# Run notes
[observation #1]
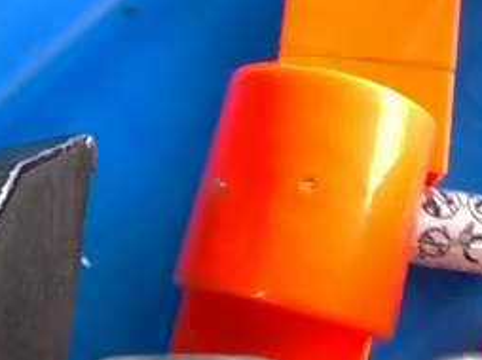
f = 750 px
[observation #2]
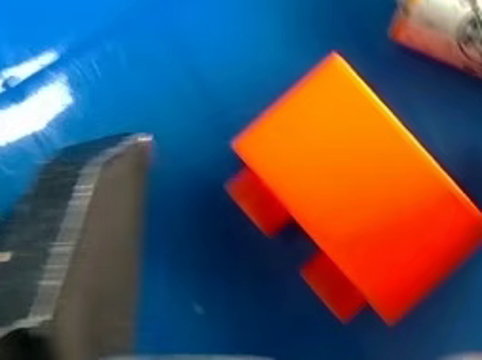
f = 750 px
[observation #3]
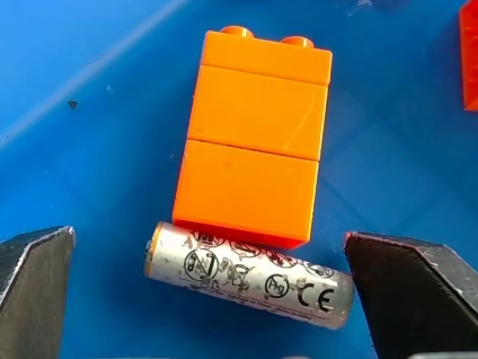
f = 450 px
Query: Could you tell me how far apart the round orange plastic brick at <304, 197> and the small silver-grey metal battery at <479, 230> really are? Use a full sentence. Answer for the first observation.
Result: The distance separating the round orange plastic brick at <304, 197> and the small silver-grey metal battery at <479, 230> is roughly 4.3 cm.
